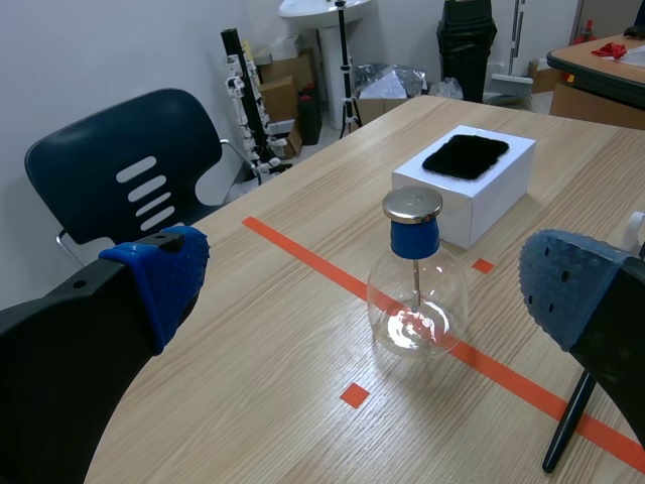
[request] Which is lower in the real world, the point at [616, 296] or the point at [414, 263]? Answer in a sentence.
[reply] The point at [414, 263] is lower.
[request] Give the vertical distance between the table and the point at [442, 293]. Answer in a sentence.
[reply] It's 7.5 cm up.
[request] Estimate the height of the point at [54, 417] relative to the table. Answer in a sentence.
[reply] It's 27.5 cm up.
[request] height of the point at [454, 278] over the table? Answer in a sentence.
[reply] It's 8.0 cm up.
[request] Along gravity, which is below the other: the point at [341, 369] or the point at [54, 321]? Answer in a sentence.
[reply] It's the point at [341, 369].
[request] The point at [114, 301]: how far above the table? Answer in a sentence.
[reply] Its height is 27.8 cm.
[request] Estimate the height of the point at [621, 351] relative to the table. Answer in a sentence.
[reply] Its height is 25.6 cm.
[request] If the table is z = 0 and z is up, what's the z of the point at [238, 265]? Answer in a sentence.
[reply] Its height is 0.0 cm.
